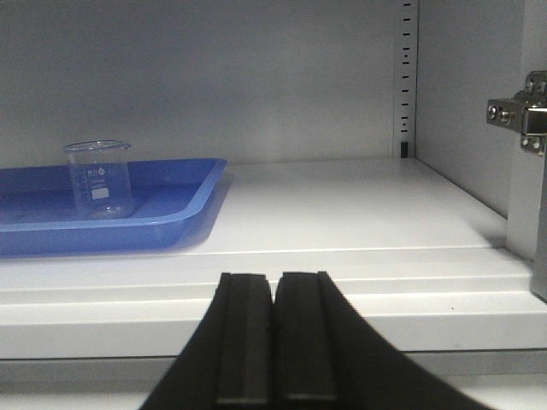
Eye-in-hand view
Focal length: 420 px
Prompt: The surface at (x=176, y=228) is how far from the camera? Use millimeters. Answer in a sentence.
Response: The surface at (x=176, y=228) appears at a camera distance of 334 millimeters.

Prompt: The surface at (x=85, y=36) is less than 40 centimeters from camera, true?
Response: no

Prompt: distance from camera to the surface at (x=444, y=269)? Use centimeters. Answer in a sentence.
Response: The estimated depth of the surface at (x=444, y=269) from the camera is 28.2 centimeters.

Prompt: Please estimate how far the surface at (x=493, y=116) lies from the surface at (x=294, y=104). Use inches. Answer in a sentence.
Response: The segment joining the surface at (x=493, y=116) and the surface at (x=294, y=104) has a length of 15.8 inches.

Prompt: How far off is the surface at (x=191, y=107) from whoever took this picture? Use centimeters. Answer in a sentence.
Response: The surface at (x=191, y=107) has a depth from the camera of 66.2 centimeters.

